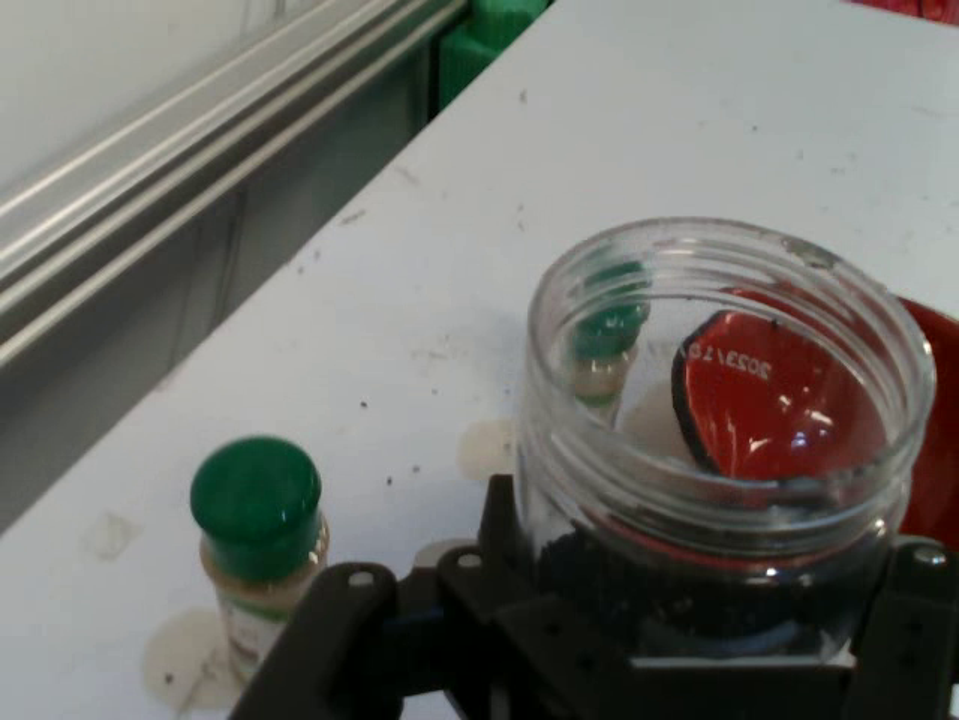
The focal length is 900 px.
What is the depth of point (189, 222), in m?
0.628
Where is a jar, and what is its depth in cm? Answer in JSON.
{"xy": [255, 494], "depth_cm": 26.1}
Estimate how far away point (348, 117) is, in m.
0.944
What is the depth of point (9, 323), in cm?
51.2
